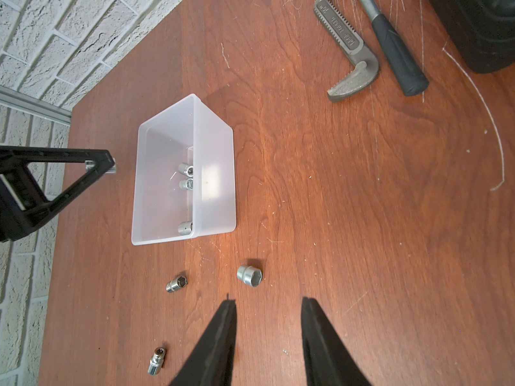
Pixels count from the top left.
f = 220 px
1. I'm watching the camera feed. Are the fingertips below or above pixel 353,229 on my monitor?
below
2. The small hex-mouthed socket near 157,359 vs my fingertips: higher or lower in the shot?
lower
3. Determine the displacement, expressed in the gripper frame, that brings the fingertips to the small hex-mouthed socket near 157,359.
left: 6.0 in / down: 9.1 in / forward: 4.0 in
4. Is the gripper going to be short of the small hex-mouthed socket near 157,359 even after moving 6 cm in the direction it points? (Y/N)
Y
